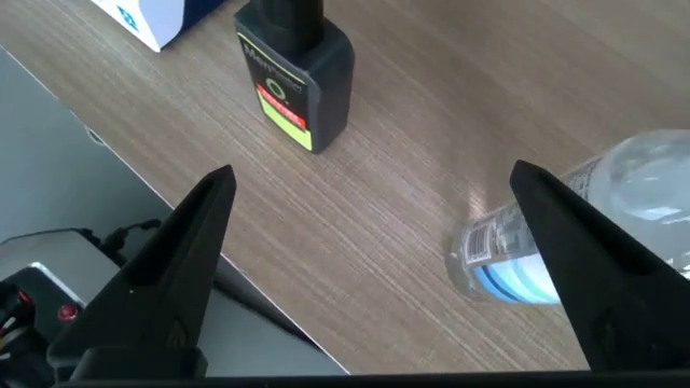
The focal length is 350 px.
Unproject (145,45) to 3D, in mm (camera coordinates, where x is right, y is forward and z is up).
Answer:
(-162, 287, 121)

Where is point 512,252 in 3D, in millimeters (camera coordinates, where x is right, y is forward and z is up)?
(82, 169, -29)

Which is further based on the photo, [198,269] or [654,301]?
[198,269]

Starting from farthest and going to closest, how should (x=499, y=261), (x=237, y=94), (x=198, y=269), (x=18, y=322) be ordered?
(x=18, y=322) → (x=237, y=94) → (x=499, y=261) → (x=198, y=269)

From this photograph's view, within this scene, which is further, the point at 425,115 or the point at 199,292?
the point at 425,115

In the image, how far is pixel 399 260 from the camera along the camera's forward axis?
9.85 inches

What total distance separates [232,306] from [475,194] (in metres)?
0.887

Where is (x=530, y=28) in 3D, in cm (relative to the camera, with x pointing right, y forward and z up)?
(16.9, 31.3, 14.8)

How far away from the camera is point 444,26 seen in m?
0.313

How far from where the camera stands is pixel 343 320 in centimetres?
23.4

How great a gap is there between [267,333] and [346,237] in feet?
2.739

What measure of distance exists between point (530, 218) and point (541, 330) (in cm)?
17.4

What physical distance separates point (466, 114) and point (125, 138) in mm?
265

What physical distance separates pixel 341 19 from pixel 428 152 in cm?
14.4

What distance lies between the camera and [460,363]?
9.08 inches

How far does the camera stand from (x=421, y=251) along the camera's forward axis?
10.02 inches

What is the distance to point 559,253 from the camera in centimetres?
9.4

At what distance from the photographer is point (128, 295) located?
0.071 m

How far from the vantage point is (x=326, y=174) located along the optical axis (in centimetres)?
26.6

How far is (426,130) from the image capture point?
28.2 cm

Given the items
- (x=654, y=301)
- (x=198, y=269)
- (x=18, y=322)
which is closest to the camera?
(x=654, y=301)

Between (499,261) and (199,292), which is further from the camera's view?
(499,261)

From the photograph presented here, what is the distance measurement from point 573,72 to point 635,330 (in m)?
0.302
